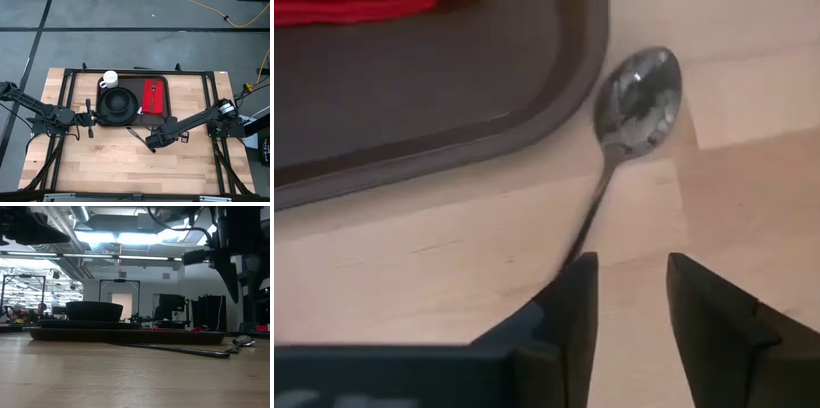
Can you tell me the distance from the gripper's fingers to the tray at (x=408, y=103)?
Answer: 14.0 centimetres
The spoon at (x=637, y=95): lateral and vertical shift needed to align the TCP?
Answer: 0.7 centimetres right, then 4.2 centimetres up
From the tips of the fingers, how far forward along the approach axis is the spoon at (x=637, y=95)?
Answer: 9.1 centimetres
